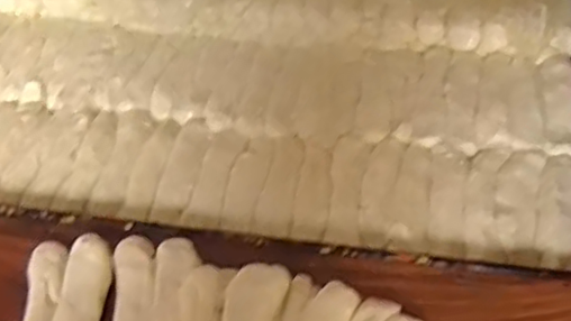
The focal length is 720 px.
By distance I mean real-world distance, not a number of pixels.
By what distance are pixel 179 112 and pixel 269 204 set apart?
138 mm

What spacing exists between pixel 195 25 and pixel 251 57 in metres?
0.07

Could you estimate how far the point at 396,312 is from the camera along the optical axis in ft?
1.44

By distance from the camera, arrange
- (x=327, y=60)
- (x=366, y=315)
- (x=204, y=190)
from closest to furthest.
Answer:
(x=366, y=315)
(x=204, y=190)
(x=327, y=60)

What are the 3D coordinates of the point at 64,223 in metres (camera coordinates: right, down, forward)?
(-0.162, 0.047, 0.522)

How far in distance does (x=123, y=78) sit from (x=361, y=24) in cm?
23.0

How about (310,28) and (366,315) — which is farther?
(310,28)

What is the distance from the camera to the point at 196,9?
0.72 meters

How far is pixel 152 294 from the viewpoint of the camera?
45.5 cm

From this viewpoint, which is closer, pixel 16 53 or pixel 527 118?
pixel 527 118

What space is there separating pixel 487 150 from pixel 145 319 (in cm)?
30.9

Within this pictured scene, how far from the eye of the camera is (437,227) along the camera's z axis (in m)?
0.54

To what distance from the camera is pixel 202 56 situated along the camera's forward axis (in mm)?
692

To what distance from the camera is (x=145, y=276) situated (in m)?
0.47

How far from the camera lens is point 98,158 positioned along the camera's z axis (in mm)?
609

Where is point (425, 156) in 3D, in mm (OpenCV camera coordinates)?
(114, -3, 587)

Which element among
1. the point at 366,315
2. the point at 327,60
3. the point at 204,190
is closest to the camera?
the point at 366,315

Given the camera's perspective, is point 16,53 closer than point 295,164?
No

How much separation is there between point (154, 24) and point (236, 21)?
0.271 feet

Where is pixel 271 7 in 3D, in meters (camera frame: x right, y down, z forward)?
(-0.014, -0.148, 0.708)

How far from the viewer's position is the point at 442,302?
45.8 cm

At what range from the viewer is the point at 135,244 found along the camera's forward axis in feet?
1.62

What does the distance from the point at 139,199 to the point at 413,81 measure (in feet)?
0.86
